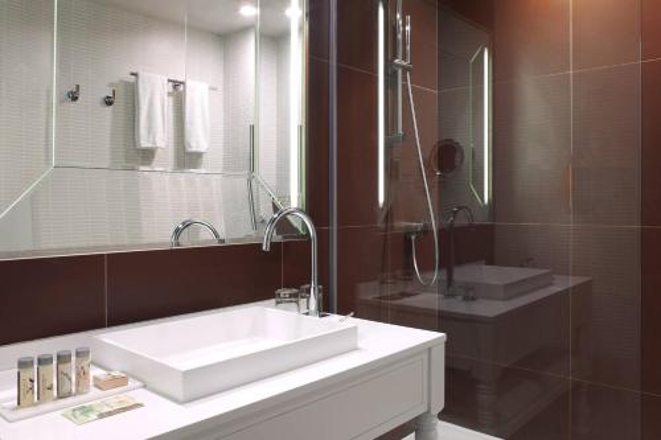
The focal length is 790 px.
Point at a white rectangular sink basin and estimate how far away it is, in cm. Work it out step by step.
Location: (220, 349)
Edge pixels: (95, 360), (357, 336)
Apparent size = sqrt((357 - 95)^2 + (360 - 336)^2) = 263 px
True size ≈ 60.2 cm
Depth = focal length * true size / apparent size = 790 * 60.2 / 263 = 180.8 cm
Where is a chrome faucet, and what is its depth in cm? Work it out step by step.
Location: (313, 241)
Edge pixels: (282, 209), (320, 315)
Apparent size = sqrt((320 - 282)^2 + (315 - 209)^2) = 113 px
True size ≈ 30.4 cm
Depth = focal length * true size / apparent size = 790 * 30.4 / 113 = 212.5 cm
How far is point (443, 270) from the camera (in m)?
2.452
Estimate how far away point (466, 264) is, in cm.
240.7
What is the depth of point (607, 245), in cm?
217.8
